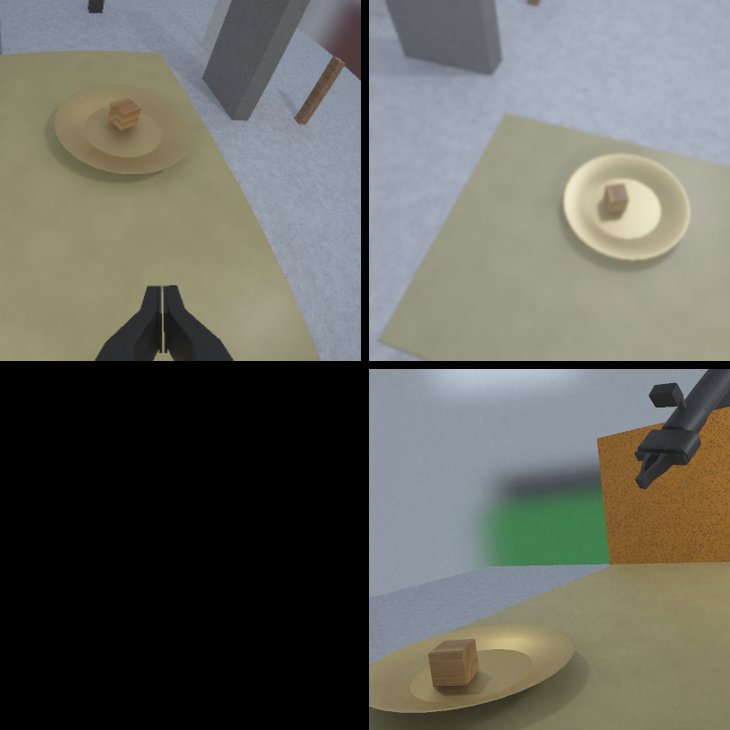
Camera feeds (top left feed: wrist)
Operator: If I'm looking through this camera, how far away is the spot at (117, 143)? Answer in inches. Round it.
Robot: 19
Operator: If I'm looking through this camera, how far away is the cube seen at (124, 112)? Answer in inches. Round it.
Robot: 18
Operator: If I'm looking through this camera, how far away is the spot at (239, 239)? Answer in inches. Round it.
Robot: 17
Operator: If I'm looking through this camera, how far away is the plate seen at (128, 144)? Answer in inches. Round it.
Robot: 19
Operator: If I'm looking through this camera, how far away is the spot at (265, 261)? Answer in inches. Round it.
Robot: 16
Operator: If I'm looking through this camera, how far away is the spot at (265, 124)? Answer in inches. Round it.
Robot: 76
